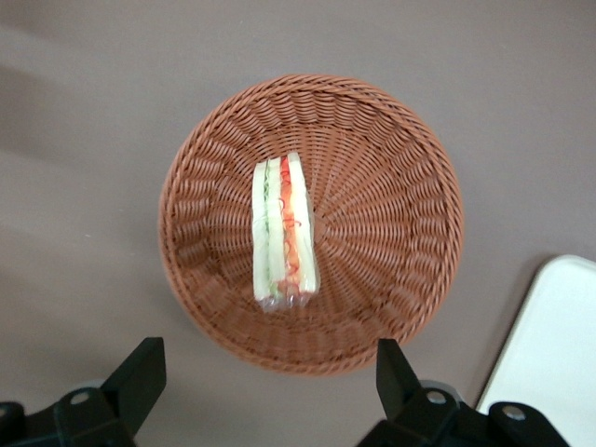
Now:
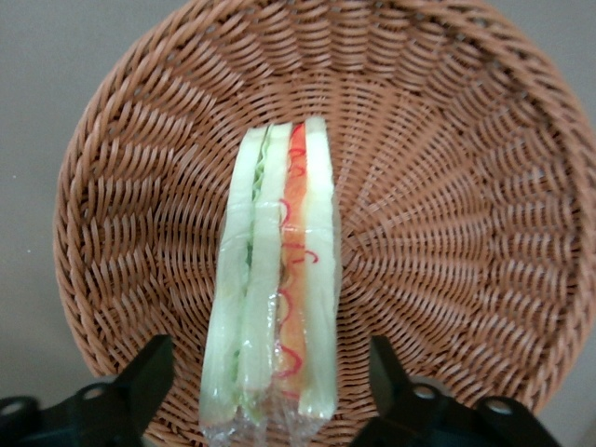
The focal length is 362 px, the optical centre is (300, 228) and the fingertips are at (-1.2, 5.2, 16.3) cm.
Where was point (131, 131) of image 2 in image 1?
[194, 174]
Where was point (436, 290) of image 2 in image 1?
[380, 242]
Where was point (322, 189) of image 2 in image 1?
[300, 190]
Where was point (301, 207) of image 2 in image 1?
[290, 200]
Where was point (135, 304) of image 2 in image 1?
[203, 273]
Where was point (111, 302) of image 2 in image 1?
[191, 272]
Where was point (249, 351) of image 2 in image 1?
[273, 267]
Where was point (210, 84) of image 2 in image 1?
[232, 141]
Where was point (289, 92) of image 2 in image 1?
[276, 139]
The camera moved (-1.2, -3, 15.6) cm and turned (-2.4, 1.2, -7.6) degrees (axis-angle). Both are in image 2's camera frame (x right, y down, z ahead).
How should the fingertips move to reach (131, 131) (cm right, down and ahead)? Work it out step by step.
Match in image 1: (194, 174)
Lens distortion: small
Without the rotation = (194, 174) rotated by (2.4, -1.2, 7.6) degrees = (194, 144)
Disparity in x = 194 − 131 = 63 px
Pixels from centre = 194 − 300 = -106 px
Depth = (focal length × move right − pixels from centre × move ahead) ÷ disparity = (362 × (-1.2) − (-106) × 15.6) ÷ 63 = (-434.4 − (-1653.6)) ÷ 63 = 1219.2 ÷ 63 = 19.4 cm
Right of the camera = (x − centre x) × depth ÷ focal length = (131 − 300) × 19.4 ÷ 362 = -9.1 cm
Down from the camera = (y − centre y) × depth ÷ focal length = (131 − 228) × 19.4 ÷ 362 = -5.2 cm
From the fingertips = (right, down, depth) − fingertips = (-9.1, -5.2, 19.4) − (-1.2, 5.2, 16.3) = (-7.9, -10.4, 3.1) cm
Between the fingers? no
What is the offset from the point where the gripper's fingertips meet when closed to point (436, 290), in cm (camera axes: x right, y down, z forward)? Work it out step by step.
Match in image 1: (380, 242)
Lens distortion: small
Without the rotation = (380, 242) rotated by (2.4, -1.2, 7.6) degrees = (370, 237)
Disparity in x = 370 − 436 = -66 px
Pixels from centre = 370 − 300 = 70 px
Depth = (focal length × move right − pixels from centre × move ahead) ÷ disparity = (362 × (-1.2) − 70 × 15.6) ÷ (-66) = (-434.4 − 1092) ÷ (-66) = -1526.4 ÷ (-66) = 23.1 cm
Right of the camera = (x − centre x) × depth ÷ focal length = (436 − 300) × 23.1 ÷ 362 = 8.7 cm
Down from the camera = (y − centre y) × depth ÷ focal length = (290 − 228) × 23.1 ÷ 362 = 4.0 cm
From the fingertips = (right, down, depth) − fingertips = (8.7, 4.0, 23.1) − (-1.2, 5.2, 16.3) = (9.9, -1.2, 6.8) cm
Between the fingers? no
